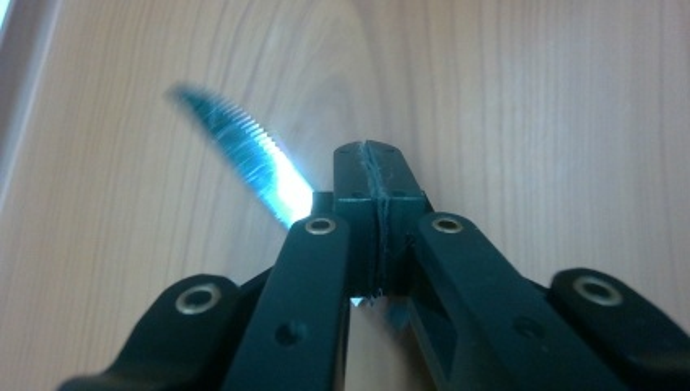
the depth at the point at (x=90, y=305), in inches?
roughly 4.7 in

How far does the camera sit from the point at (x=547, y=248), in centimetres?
roughly 9.6 cm

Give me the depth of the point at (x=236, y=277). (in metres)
roughly 0.112 m

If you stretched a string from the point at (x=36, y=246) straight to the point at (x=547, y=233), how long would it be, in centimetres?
roughly 17.4 cm

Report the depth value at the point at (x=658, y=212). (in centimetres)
roughly 9.3 cm

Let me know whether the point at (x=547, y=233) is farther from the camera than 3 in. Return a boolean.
true

